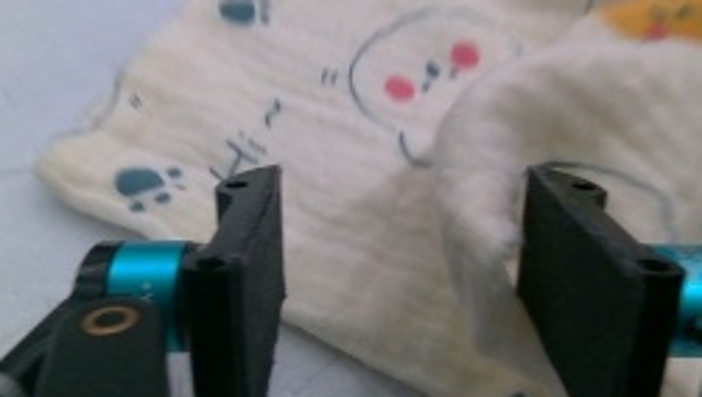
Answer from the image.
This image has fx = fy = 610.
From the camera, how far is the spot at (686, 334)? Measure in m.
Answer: 0.076 m.
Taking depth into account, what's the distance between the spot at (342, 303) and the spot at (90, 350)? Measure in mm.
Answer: 76 mm.
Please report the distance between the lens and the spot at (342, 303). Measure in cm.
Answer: 13.4 cm.
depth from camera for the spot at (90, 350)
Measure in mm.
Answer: 63 mm.
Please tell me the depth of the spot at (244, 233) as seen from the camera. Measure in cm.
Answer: 8.0 cm.
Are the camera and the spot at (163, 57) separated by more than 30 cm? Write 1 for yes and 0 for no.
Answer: 0
